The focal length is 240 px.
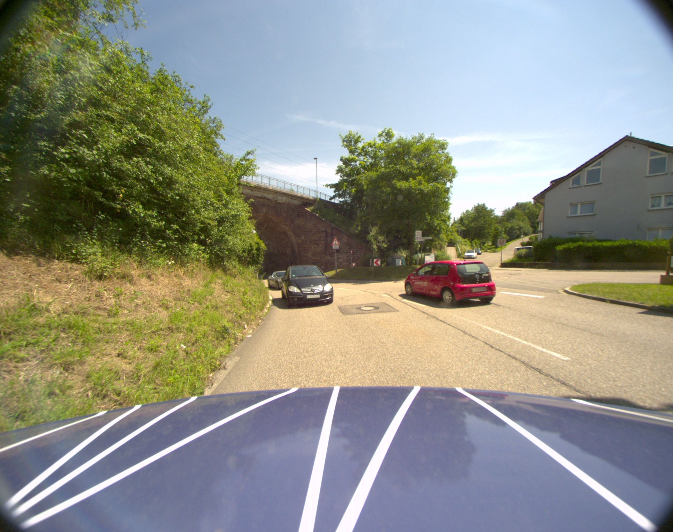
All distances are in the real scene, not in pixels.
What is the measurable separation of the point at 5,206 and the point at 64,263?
1.12 metres

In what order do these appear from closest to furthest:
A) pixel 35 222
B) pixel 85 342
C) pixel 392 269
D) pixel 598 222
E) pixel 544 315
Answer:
pixel 85 342 < pixel 35 222 < pixel 544 315 < pixel 392 269 < pixel 598 222

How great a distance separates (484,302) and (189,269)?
8.44m

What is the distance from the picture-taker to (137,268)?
5076mm

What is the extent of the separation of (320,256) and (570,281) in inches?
820

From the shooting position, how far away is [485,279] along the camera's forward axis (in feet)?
22.4

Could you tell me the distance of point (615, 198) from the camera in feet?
69.4

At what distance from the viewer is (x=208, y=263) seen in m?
8.49

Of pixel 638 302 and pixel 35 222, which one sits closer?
pixel 35 222

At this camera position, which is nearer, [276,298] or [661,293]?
[661,293]

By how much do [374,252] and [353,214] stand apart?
24.3 ft

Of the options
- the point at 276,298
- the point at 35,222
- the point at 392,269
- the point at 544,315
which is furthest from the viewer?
the point at 392,269

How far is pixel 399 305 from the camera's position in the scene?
9.05 metres

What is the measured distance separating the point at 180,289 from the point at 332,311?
4605mm

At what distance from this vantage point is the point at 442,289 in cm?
782

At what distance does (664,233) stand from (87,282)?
3495 centimetres

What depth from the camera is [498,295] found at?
6.63m

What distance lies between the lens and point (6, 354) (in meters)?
2.26

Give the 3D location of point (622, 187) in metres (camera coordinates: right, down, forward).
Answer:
(25.11, -6.89, 20.84)

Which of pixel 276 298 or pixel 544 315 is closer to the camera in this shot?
pixel 544 315

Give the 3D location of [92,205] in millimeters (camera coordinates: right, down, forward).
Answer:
(-4680, -1162, 4584)

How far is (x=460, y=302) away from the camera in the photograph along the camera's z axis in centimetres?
703

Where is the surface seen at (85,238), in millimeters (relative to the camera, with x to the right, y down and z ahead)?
(-4880, -529, 4650)
